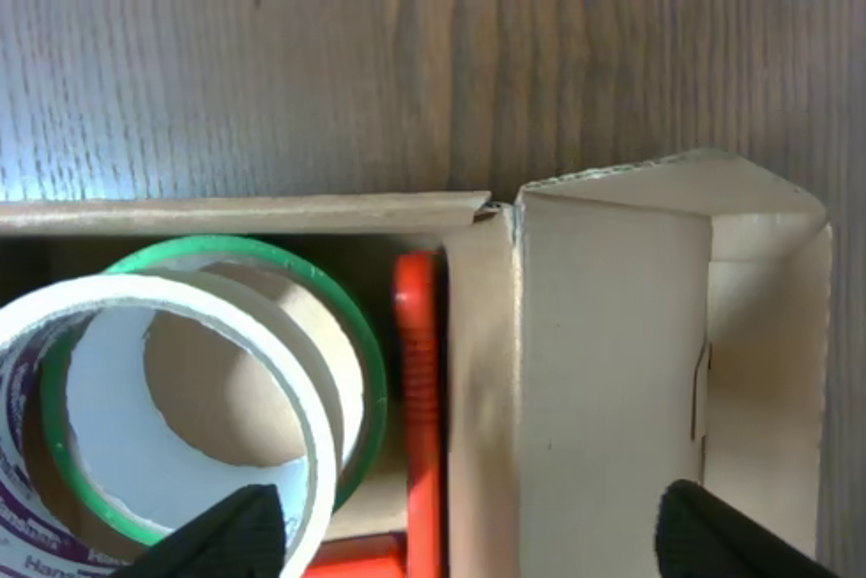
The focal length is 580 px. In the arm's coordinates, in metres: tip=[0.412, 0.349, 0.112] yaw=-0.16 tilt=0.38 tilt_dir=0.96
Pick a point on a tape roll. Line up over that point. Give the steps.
Tape roll: at (16, 557)
Spot straight below the gripper: (418, 397)
Offset right in the picture ≈ -0.098 m
Offset up in the picture ≈ -0.026 m
Picture right, in the arm's axes = (cos(yaw), sin(yaw)) = (cos(-0.16), sin(-0.16)) = (0.987, -0.159)
Picture up, in the arm's axes = (-sin(yaw), cos(yaw)) = (0.159, 0.987)
Move = offset right · picture right + offset up · picture up = -0.098 · (0.987, -0.159) + (-0.026) · (0.159, 0.987) = (-0.101, -0.010) m
New position = tip + move = (0.412, 0.349) + (-0.101, -0.010) = (0.311, 0.339) m
Distance to move = √((-0.101)² + (-0.010)²) = 0.101 m
Lined up before the move (within 0.02 m)? 0.101 ≥ 0.02, so no
